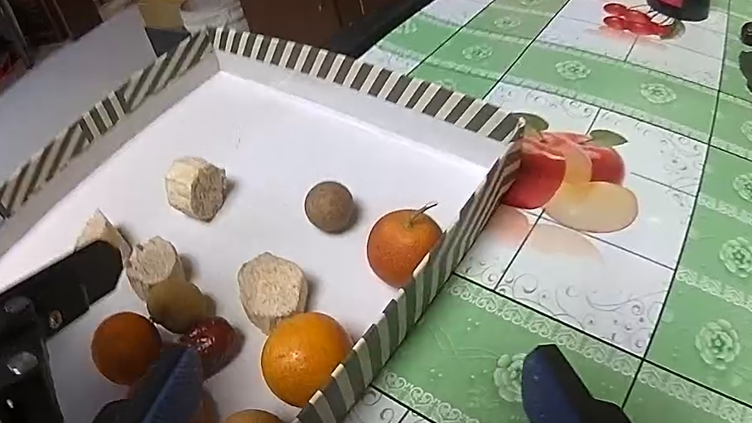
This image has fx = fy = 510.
Input: What's the range from the camera to the orange at (301, 352) (inches)? Tell me briefly.
Output: 6.4 in.
Input: For a two-finger grasp, how wide is the orange at (301, 352) (inches)? Tell me briefly.
Output: 1.0 in or so.
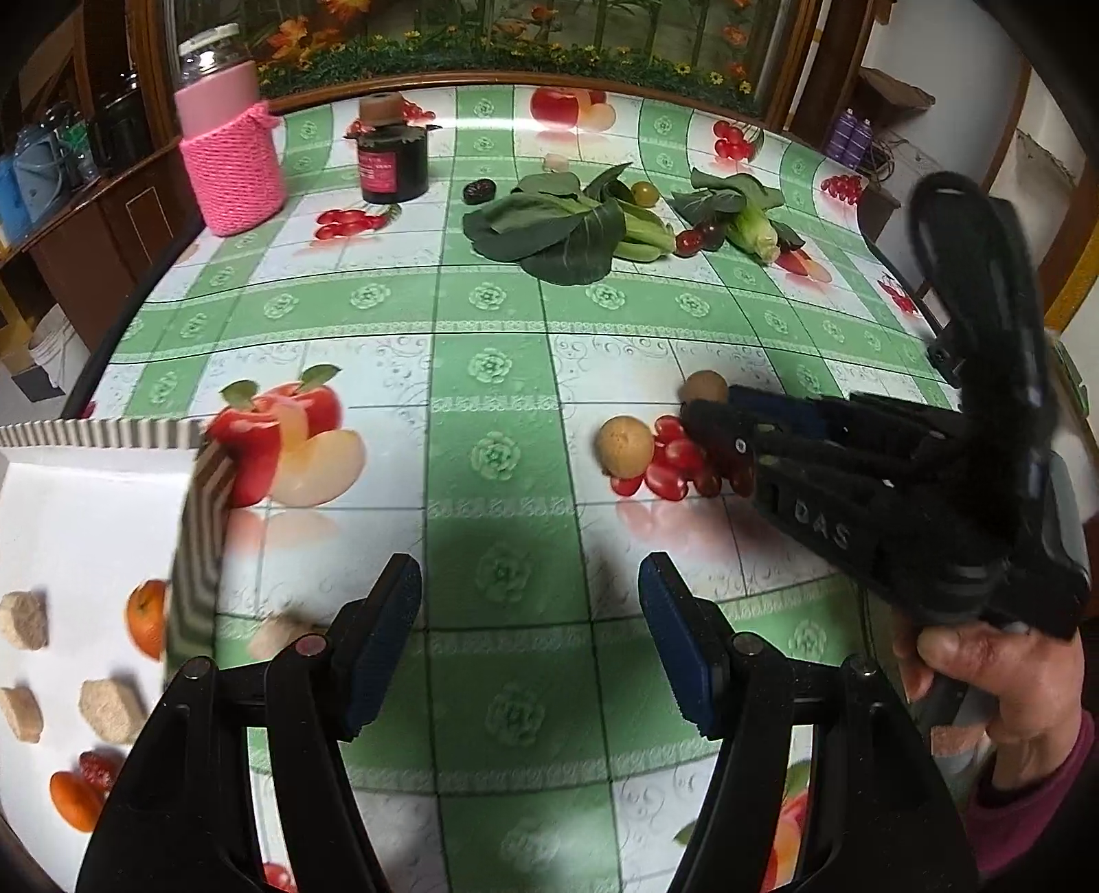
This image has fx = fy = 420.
Input: What's the range from the camera to the pink knit-covered jar at (231, 162) (inches)? Tell me briefly.
Output: 7.8 in.
Input: For a two-finger grasp, how wide is the brown round fruit at (624, 442) (inches)? Tell me briefly.
Output: 0.9 in or so.
